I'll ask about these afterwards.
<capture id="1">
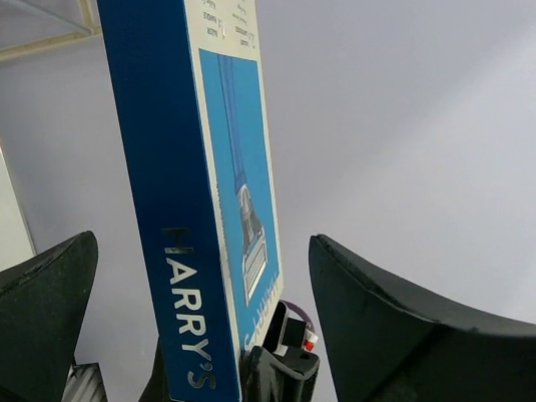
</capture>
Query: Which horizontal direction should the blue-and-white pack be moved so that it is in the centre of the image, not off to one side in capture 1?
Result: Right.
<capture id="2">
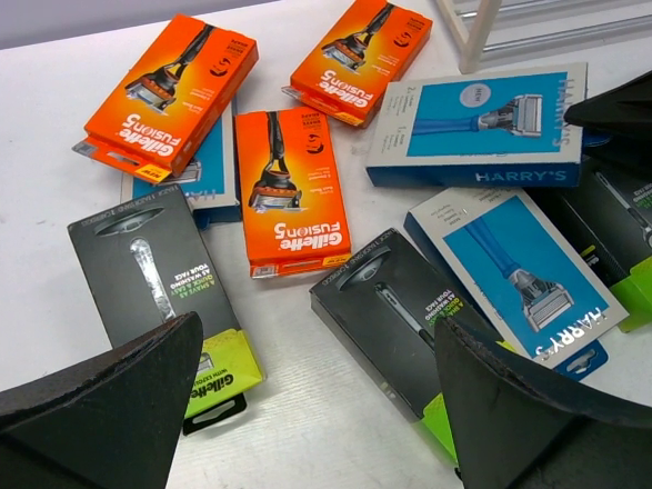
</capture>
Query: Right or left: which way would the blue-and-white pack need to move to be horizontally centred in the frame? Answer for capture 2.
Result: Left.
